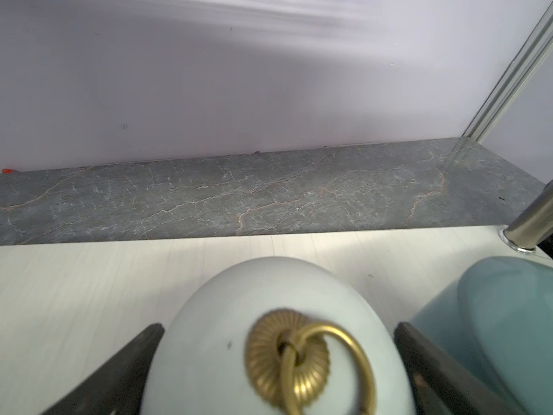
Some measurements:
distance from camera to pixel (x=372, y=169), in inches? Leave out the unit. 16.6
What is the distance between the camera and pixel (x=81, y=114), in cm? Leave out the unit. 30.9
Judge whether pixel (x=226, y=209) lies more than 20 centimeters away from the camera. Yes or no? Yes.
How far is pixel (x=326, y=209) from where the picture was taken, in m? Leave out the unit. 0.331
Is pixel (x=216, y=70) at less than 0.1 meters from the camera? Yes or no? No.
